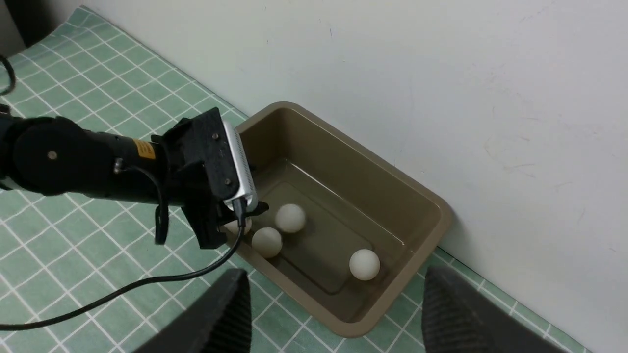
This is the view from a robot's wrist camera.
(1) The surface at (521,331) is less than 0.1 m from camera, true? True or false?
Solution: true
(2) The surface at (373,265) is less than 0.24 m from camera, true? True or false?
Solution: false
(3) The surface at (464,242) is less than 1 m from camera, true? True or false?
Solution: true
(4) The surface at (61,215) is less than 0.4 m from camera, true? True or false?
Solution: false
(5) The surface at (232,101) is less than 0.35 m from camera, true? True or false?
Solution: false
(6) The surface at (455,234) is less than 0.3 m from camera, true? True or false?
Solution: false
